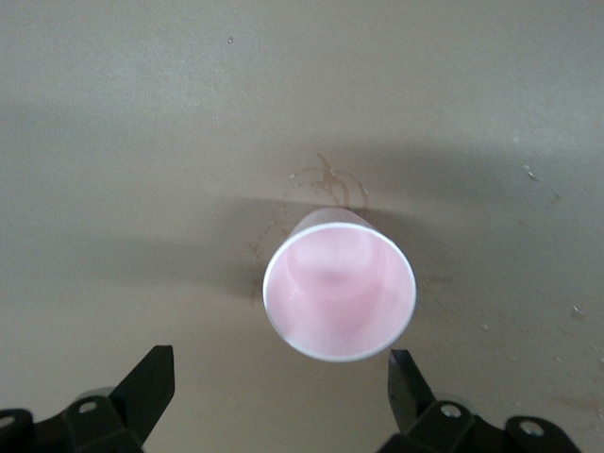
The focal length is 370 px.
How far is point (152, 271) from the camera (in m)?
0.274
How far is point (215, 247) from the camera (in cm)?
26.8
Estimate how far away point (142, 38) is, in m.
0.230
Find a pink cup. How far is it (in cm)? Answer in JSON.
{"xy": [338, 292], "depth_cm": 26.5}
